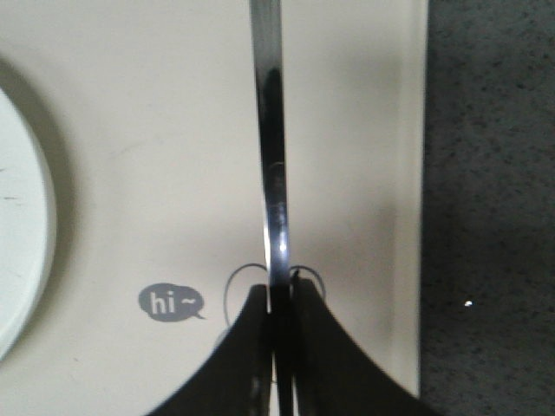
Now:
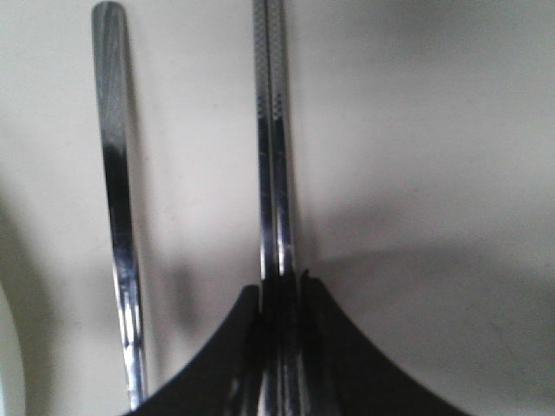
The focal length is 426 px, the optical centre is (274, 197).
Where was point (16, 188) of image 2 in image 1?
[66, 115]
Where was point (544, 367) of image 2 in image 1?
[375, 250]
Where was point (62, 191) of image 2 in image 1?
[94, 120]
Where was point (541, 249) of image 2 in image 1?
[377, 177]
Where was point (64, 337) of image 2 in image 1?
[82, 212]
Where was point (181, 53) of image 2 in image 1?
[177, 43]
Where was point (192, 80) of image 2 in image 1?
[182, 60]
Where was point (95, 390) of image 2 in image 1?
[97, 248]
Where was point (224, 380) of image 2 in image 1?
on the gripper
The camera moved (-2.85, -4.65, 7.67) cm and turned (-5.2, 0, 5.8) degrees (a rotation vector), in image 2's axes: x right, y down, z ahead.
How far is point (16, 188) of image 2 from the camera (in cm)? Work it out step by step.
In image 1: (66, 115)
Lens distortion: small
Corrected for the turn = (66, 115) rotated by (5.2, 0, -5.8) degrees = (53, 96)
Parallax in y = 96 - 188 = -92 px
Pixels from centre = 96 - 197 = -101 px
Depth = (focal length * move down - pixels from centre * move ahead) / parallax = (426 * (-4.65) - (-101) * 7.67) / (-92) = (-1980.9 - (-774.67)) / (-92) = -1206.23 / (-92) = 13.1 cm
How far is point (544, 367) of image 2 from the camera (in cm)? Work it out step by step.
In image 1: (375, 250)
Lens distortion: small
Corrected for the turn = (375, 250) rotated by (5.2, 0, -5.8) degrees = (377, 201)
Parallax in x = 377 - 544 = -167 px
Pixels from centre = 377 - 274 = 103 px
Depth = (focal length * move right - pixels from centre * move ahead) / parallax = (426 * (-2.85) - 103 * 7.67) / (-167) = (-1214.1 - 790.01) / (-167) = -2004.11 / (-167) = 12.0 cm
